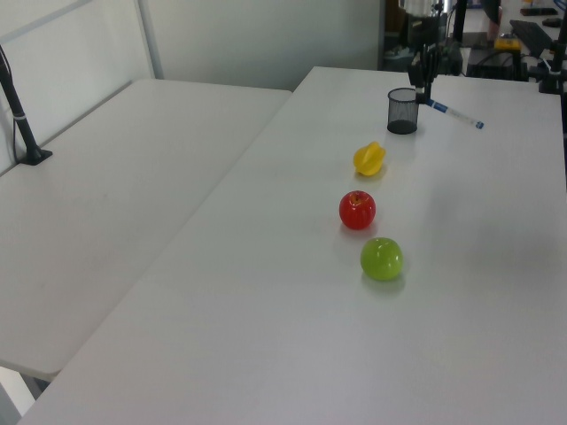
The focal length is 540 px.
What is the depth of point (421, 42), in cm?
107.3
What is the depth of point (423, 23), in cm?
105.5
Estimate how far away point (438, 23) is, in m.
1.053
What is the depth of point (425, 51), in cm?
108.6
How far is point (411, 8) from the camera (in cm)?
105.2
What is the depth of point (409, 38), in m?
1.091
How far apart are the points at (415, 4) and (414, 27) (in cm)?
4.4
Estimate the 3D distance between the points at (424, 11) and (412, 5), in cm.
2.8
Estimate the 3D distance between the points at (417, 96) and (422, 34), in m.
0.131
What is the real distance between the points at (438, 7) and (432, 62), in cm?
12.6
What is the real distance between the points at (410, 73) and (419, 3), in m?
0.135
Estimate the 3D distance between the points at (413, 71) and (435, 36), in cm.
7.6
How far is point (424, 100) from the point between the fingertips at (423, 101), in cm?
2.0
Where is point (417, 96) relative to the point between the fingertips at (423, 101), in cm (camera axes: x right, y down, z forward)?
-1.7, -0.5, -2.1
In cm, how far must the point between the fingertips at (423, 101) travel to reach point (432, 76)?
5.5
